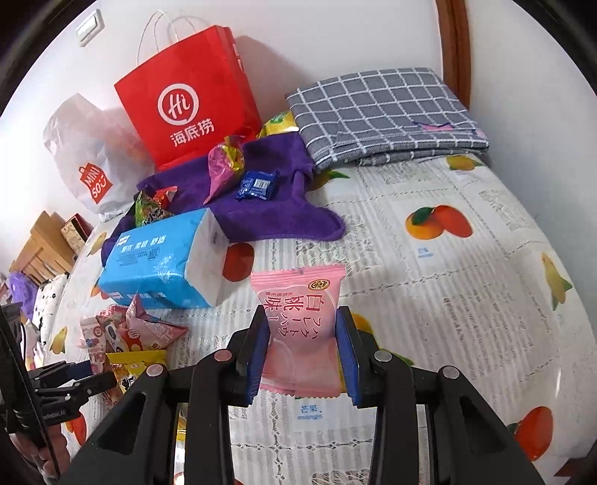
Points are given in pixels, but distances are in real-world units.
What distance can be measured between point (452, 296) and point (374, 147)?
22.0cm

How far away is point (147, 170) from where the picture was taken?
40.3 cm

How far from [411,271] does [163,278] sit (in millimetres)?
222

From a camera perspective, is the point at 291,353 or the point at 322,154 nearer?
the point at 291,353

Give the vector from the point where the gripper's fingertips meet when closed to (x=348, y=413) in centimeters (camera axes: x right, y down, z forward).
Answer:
(3.0, 7.4, 0.0)

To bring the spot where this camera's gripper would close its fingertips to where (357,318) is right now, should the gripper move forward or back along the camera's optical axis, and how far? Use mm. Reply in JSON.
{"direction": "forward", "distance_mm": 48}

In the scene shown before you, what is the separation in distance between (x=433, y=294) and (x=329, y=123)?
0.980 ft

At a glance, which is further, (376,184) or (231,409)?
(376,184)

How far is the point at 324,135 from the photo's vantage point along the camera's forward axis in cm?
31.1

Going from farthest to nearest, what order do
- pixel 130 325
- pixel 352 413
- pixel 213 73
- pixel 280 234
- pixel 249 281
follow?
pixel 213 73
pixel 280 234
pixel 249 281
pixel 130 325
pixel 352 413

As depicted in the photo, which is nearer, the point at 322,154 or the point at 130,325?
the point at 130,325

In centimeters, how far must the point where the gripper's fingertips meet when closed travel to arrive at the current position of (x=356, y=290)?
7.9

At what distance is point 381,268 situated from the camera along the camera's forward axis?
20.1 centimetres

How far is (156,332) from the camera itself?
0.173 m

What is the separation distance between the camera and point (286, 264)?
227 mm

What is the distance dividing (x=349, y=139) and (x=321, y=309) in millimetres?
278

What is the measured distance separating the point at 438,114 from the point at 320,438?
1.649 ft

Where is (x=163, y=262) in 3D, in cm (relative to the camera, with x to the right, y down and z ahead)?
(-12.6, 0.7, 18.1)

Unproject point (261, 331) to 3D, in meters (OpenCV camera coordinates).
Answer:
(-0.019, 0.034, 0.097)

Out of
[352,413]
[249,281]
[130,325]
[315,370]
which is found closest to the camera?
[315,370]

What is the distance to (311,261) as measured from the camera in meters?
0.223

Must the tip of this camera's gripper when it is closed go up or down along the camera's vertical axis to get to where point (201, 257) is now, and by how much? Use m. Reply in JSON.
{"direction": "up", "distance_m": 0.034}

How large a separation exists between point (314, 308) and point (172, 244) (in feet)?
0.508

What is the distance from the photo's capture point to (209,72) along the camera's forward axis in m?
0.267

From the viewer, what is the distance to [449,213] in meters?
0.225

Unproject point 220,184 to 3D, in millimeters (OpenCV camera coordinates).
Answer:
(-120, -101, 308)

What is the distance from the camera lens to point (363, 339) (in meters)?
0.090
